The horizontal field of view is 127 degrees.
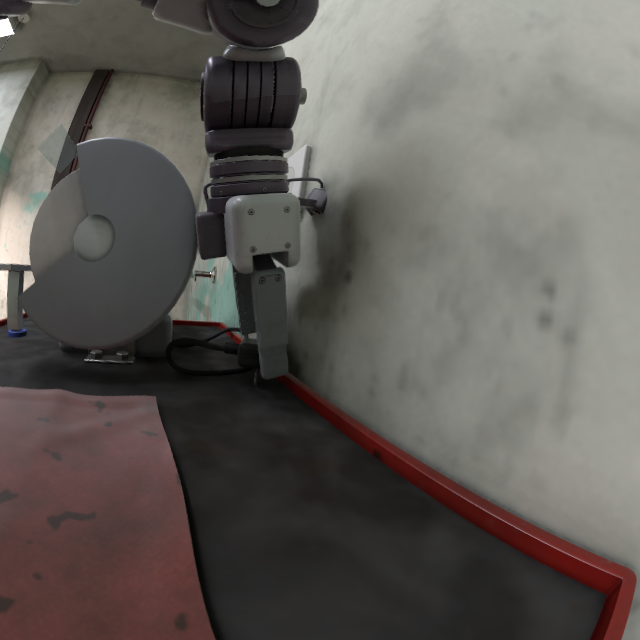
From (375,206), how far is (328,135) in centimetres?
12.9

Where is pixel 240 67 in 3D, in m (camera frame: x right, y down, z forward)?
(-0.055, -0.175, 0.140)

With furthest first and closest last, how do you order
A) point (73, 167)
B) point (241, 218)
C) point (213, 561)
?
1. point (73, 167)
2. point (241, 218)
3. point (213, 561)

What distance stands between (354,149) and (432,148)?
0.296 ft

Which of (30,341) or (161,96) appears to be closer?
(30,341)

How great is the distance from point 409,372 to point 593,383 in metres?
0.10

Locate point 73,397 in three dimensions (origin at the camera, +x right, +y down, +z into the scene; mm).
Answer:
(-180, 57, 151)

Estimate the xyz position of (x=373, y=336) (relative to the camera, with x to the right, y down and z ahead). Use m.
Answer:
(0.036, 0.011, 0.190)

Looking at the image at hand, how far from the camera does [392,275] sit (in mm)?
177

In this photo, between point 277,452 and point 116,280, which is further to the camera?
point 116,280

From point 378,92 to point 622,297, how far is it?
229 mm

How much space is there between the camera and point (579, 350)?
0.260 feet

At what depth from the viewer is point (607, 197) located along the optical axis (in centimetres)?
6.5

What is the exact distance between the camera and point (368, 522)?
0.10m

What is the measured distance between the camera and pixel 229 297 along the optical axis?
57.0cm

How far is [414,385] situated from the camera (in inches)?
6.15

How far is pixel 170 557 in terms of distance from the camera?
0.06 m

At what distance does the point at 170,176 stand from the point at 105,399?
0.19m

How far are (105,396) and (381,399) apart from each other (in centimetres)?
20.1

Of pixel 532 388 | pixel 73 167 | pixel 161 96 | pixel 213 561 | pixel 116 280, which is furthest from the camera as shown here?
pixel 161 96

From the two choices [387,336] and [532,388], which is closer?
[532,388]

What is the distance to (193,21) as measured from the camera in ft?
0.33

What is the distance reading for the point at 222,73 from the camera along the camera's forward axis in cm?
13.7
